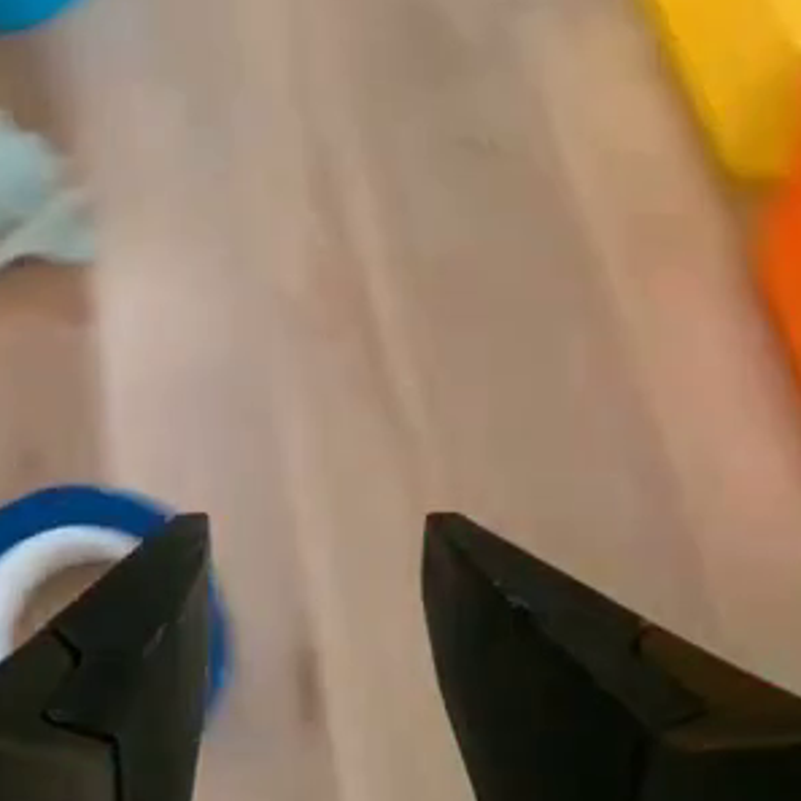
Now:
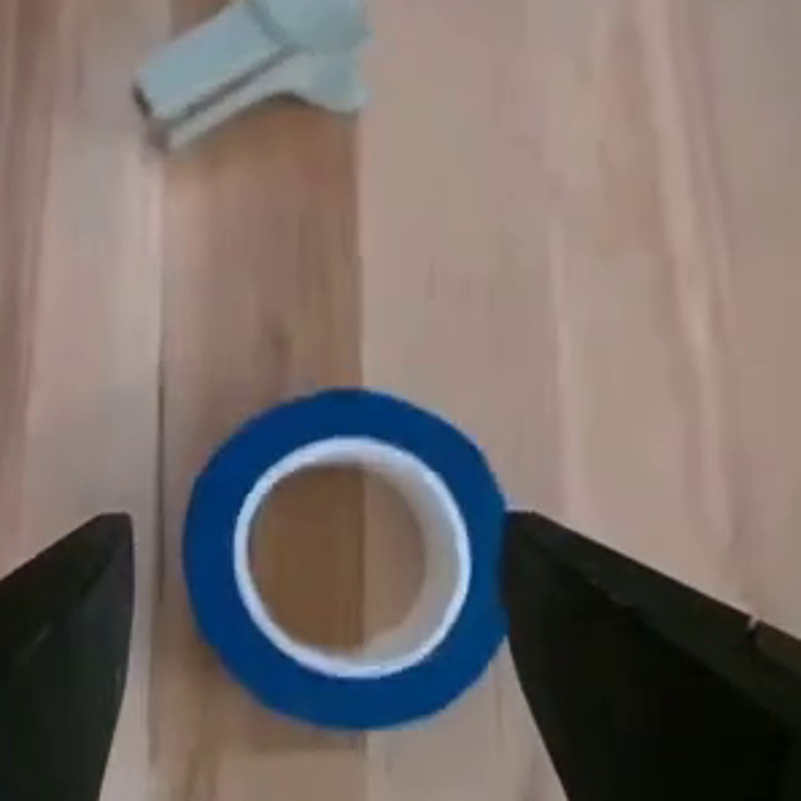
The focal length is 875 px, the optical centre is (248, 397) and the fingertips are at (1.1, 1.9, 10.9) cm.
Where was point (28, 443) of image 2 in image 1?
out of view
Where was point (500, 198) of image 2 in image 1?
[225, 310]
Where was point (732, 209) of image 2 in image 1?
[429, 283]
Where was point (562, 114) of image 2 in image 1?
[273, 233]
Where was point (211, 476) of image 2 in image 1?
out of view
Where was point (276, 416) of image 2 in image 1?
[1, 517]
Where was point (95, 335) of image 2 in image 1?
out of view
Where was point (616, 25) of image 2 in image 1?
[313, 154]
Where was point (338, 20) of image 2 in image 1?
[38, 189]
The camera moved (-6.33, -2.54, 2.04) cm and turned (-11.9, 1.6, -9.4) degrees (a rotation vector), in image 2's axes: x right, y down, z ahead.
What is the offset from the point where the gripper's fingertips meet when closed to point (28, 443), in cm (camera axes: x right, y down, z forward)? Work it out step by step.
Match in image 1: out of view, so can't triangulate
Depth ≈ 18.4 cm
Right of the camera = (x − centre x) × depth ÷ focal length = (28 − 248) × 18.4 ÷ 875 = -4.6 cm
Down from the camera = (y − centre y) × depth ÷ focal length = (443 − 397) × 18.4 ÷ 875 = 1.0 cm
From the fingertips = (right, down, depth) − fingertips = (-4.6, 1.0, 18.4) − (1.1, 1.9, 10.9) = (-5.7, -0.9, 7.5) cm
Between the fingers? no
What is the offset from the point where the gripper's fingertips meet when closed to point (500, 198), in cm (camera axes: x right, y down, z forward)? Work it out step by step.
Match in image 1: (225, 310)
Lens distortion: small
With the camera's turn undone = (225, 310) rotated by (11.9, -1.6, 9.4) degrees = (230, 116)
Shift in x = 230 − 500 = -270 px
Pixels from centre = 230 − 248 = -18 px
Depth = (focal length × move right − pixels from centre × move ahead) ÷ shift = (875 × (-6.33) − (-18) × 2.04) ÷ (-270) = (-5538.75 − (-36.72)) ÷ (-270) = -5502.03 ÷ (-270) = 20.4 cm
Right of the camera = (x − centre x) × depth ÷ focal length = (500 − 248) × 20.4 ÷ 875 = 5.9 cm
Down from the camera = (y − centre y) × depth ÷ focal length = (198 − 397) × 20.4 ÷ 875 = -4.6 cm
From the fingertips = (right, down, depth) − fingertips = (5.9, -4.6, 20.4) − (1.1, 1.9, 10.9) = (4.8, -6.5, 9.5) cm
Between the fingers? no
